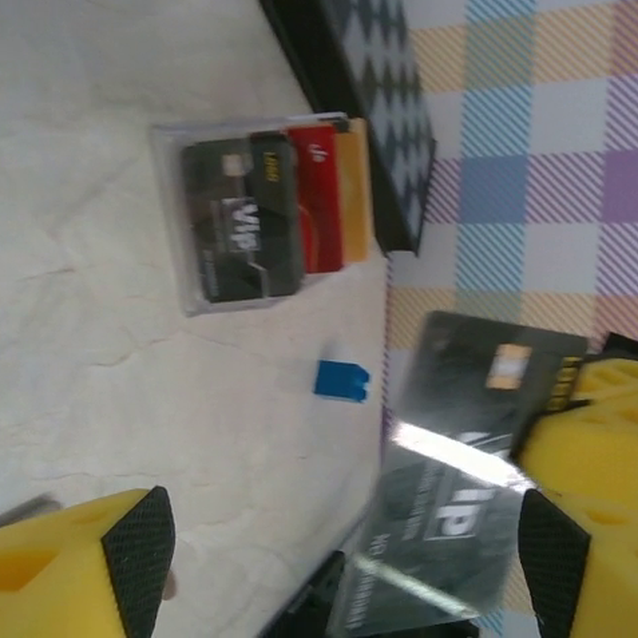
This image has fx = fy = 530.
Moving your eyes upward from the bottom of the picture, which do you hit first: the red credit card seen at column 312, row 139 or the small blue block seen at column 341, row 380? -> the small blue block
First claim: the red credit card seen at column 312, row 139 is nearer the camera than the small blue block seen at column 341, row 380. Second claim: the small blue block seen at column 341, row 380 is nearer the camera than the red credit card seen at column 312, row 139. Which is false, the first claim or the second claim? -> the second claim
